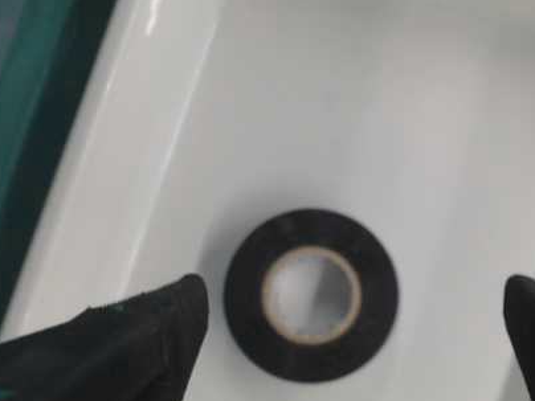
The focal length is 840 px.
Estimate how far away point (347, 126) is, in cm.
34.6
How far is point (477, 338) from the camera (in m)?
0.339
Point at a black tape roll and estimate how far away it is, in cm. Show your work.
Position in the image: (291, 360)
Opposite edges: (224, 295), (397, 295)
Size in pixels = 397 − 224 = 173 px
Physical size ≈ 6.6 cm
Distance = focal length × physical size / size in pixels = 840 × 6.6 / 173 = 32.0 cm
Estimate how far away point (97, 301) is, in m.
0.338
